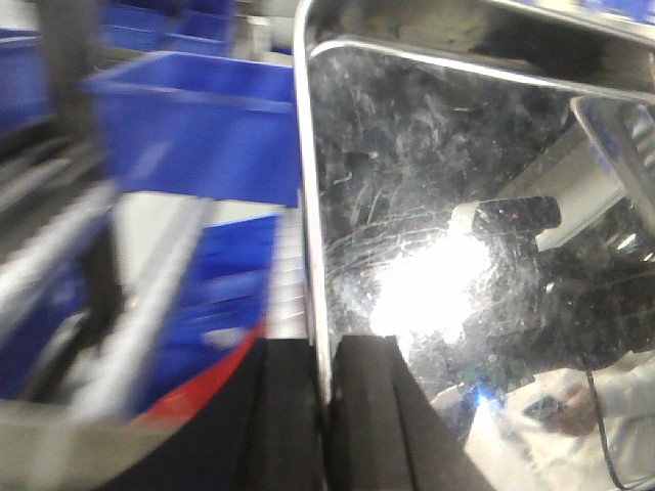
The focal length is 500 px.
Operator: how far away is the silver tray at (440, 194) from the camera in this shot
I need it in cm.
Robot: Approx. 21.3 centimeters
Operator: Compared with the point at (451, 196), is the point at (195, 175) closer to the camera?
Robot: No
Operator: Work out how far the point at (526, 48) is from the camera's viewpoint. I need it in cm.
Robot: Approx. 26.1 centimeters
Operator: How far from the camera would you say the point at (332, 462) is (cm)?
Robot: Approx. 9.1 centimeters
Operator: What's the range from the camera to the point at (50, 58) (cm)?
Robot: Approx. 81.7 centimeters
